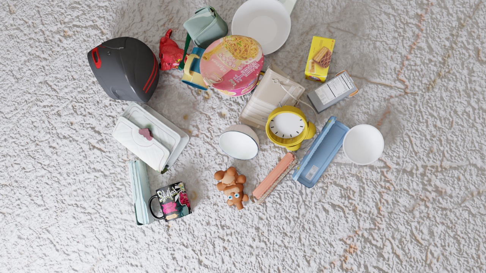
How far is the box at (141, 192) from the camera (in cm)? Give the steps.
Edges: (136, 160), (146, 224)
Actual span ≈ 19.7 cm
Apparent span = sqrt((146 - 136)^2 + (224 - 160)^2) = 65 px
Focal length ≈ 350 px
Distance = focal length * actual span / apparent span = 350 * 19.7 / 65 = 106.1 cm
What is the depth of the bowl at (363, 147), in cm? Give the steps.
Edges: (342, 144), (384, 144)
Actual span ≈ 11.5 cm
Apparent span = 384 - 342 = 42 px
Distance = focal length * actual span / apparent span = 350 * 11.5 / 42 = 95.8 cm
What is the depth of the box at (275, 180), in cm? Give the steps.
Edges: (295, 155), (253, 201)
Actual span ≈ 18.2 cm
Apparent span = sqrt((295 - 253)^2 + (201 - 155)^2) = 62 px
Distance = focal length * actual span / apparent span = 350 * 18.2 / 62 = 102.7 cm
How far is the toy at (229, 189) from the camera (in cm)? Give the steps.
Edges: (217, 171), (242, 208)
Actual span ≈ 13.1 cm
Apparent span = sqrt((242 - 217)^2 + (208 - 171)^2) = 45 px
Distance = focal length * actual span / apparent span = 350 * 13.1 / 45 = 101.9 cm
